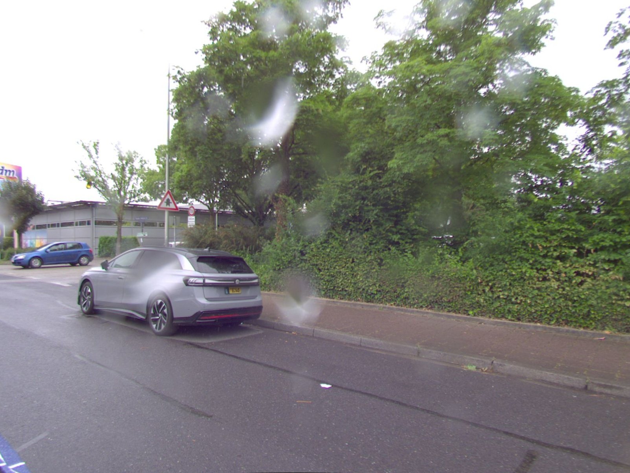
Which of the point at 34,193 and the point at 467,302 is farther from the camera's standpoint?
the point at 34,193

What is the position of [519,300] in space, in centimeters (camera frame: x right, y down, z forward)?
(366, 111, 724)

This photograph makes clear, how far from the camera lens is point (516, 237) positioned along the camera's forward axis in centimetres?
737

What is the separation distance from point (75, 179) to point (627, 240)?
31320 millimetres

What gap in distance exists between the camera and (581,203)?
722 cm

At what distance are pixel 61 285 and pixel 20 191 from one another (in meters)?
22.9

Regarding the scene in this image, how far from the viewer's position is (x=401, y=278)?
8.69 meters

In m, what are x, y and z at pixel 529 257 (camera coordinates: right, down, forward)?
(3.85, 0.37, 7.27)

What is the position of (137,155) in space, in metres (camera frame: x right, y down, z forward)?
(-13.07, -5.79, 28.36)

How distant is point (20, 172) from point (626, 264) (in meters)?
43.1

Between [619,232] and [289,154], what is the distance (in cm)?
1004

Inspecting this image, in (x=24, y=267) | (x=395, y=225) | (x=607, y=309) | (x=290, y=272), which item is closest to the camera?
(x=607, y=309)

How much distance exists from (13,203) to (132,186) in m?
10.1

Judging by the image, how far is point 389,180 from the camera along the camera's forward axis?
9544mm

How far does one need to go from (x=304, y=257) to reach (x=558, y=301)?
5.82 metres

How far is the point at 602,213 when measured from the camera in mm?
7558

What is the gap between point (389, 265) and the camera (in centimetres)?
896

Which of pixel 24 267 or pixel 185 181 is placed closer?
pixel 185 181

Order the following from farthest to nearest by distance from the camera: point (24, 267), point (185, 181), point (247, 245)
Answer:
point (24, 267) > point (185, 181) > point (247, 245)

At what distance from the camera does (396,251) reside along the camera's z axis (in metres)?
8.95

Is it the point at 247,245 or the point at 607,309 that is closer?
the point at 607,309

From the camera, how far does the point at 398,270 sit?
874 cm

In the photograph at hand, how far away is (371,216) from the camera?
9.48 metres
